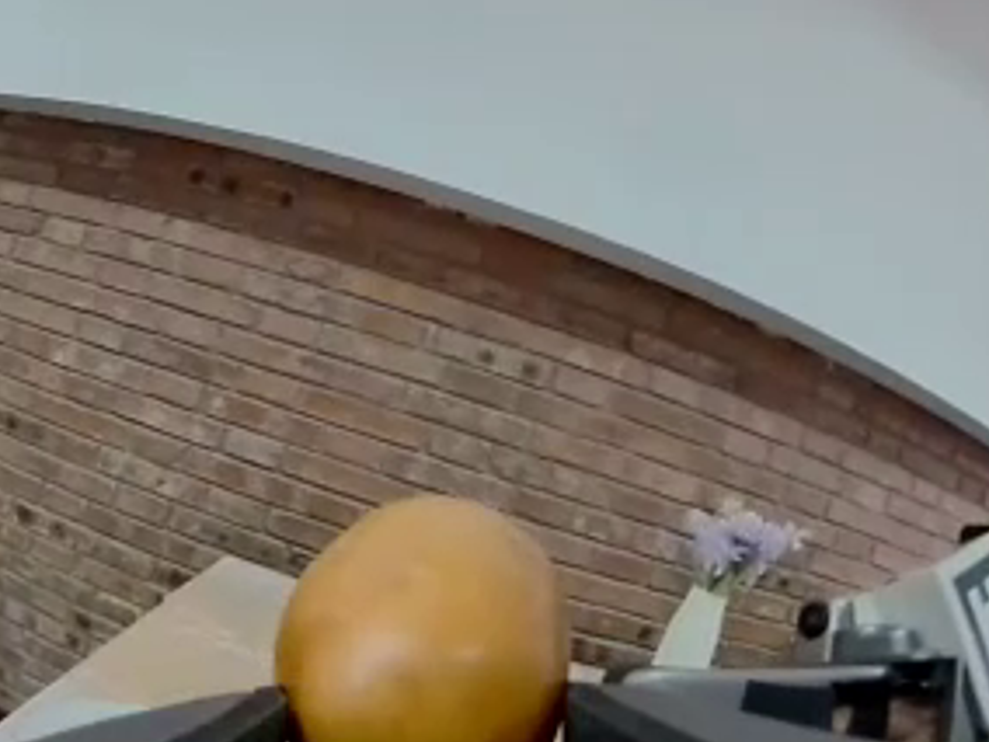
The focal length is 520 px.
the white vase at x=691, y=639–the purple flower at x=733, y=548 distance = 13.8 centimetres
